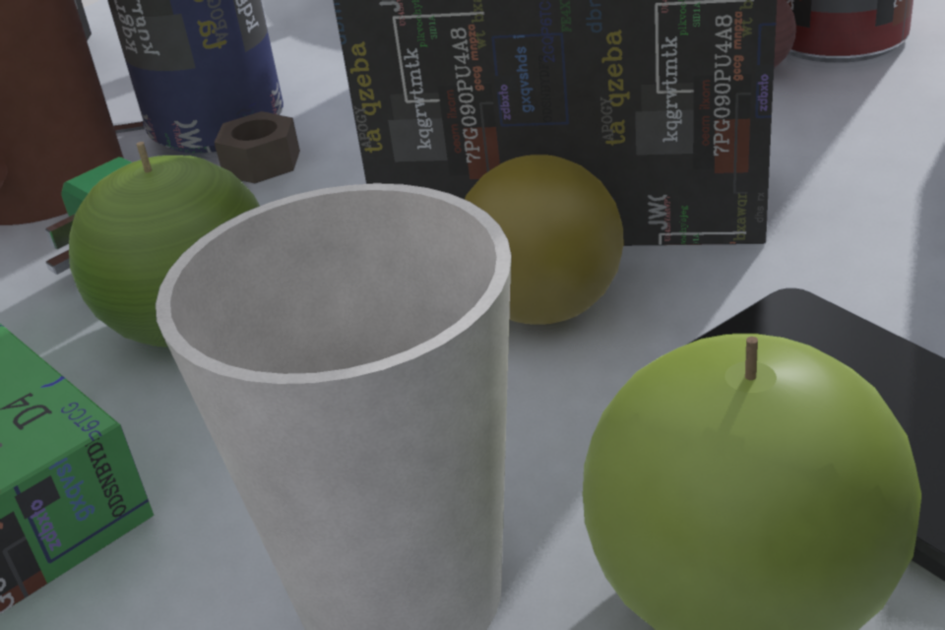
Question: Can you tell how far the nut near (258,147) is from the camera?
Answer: Around 19.7 in.

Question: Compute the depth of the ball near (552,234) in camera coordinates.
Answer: Somewhere near 14.3 in.

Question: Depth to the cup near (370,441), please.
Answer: 9.1 in or so.

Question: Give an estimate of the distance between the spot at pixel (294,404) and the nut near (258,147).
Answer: Just about 11.7 in.

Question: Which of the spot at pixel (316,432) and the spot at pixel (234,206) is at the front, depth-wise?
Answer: Going with the spot at pixel (316,432).

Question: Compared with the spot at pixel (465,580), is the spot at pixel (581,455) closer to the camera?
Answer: nope

